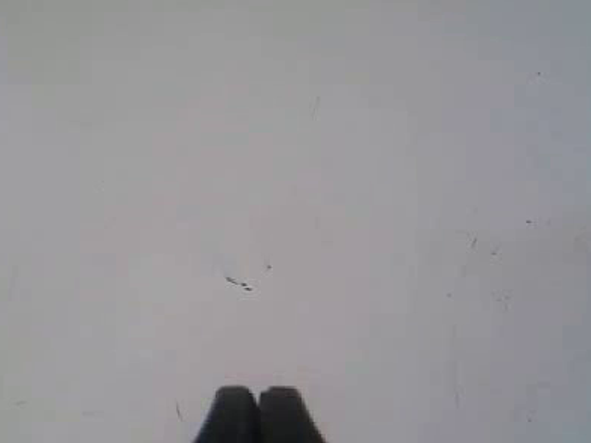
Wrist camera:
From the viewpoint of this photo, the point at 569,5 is 0.508 metres away.
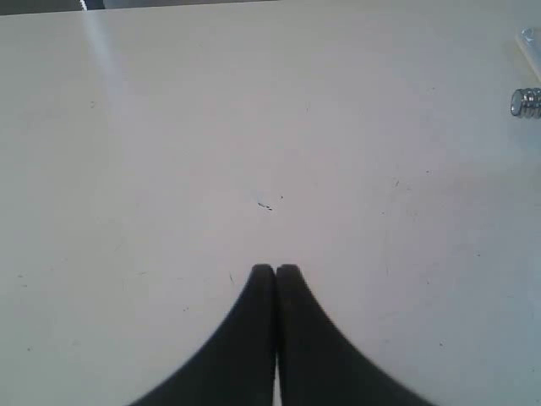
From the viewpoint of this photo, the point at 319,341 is 0.078 metres away.
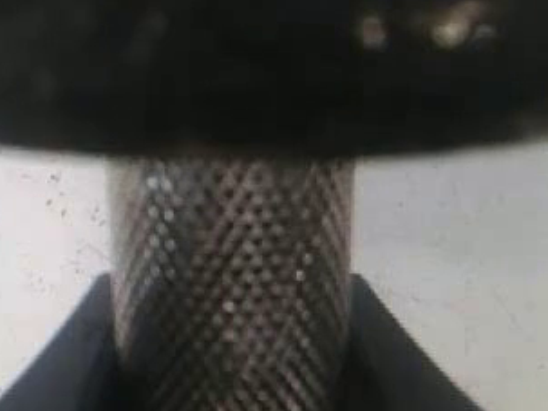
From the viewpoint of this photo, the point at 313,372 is 0.093 metres away.
